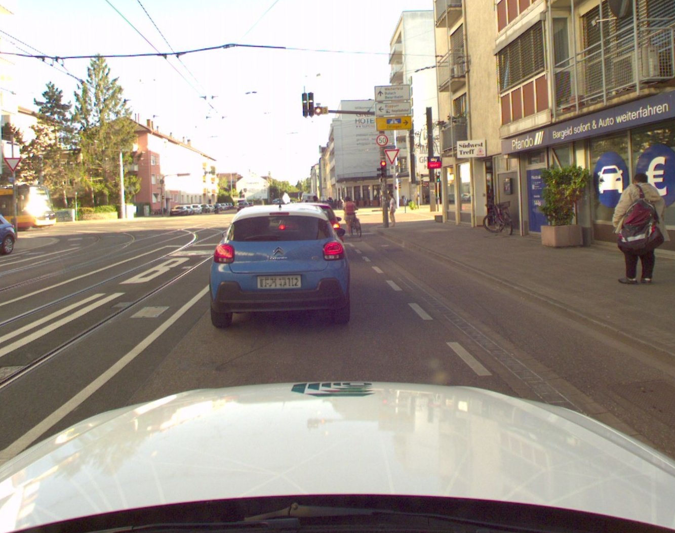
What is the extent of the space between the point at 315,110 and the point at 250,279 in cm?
1815

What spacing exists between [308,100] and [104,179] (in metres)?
45.3

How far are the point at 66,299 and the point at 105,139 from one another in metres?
60.6

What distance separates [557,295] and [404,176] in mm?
57434

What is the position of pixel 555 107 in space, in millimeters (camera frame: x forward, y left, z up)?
(11296, -5140, 3716)

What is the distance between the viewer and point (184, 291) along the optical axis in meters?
8.49

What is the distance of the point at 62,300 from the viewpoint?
8.14 metres

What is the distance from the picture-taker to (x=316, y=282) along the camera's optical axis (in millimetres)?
5715

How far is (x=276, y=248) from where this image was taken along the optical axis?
569cm

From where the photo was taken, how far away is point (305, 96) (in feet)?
72.9

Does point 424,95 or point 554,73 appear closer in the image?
point 554,73

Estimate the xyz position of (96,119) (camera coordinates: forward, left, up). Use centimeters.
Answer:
(5843, 2996, 1807)

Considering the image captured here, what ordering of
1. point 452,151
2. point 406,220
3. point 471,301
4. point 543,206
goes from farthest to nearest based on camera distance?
point 406,220 > point 452,151 > point 543,206 > point 471,301

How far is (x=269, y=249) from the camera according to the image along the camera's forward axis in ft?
18.8

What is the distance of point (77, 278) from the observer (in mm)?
10358

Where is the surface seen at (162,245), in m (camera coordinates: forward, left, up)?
(17.49, 6.29, 0.78)

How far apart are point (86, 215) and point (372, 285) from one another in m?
57.2

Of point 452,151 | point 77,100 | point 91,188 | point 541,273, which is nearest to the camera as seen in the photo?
point 541,273

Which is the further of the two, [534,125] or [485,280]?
[534,125]

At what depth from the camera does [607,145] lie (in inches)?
446

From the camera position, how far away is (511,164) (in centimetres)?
1555

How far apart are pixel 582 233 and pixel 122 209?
5757 centimetres

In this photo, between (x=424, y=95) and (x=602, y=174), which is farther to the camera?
(x=424, y=95)
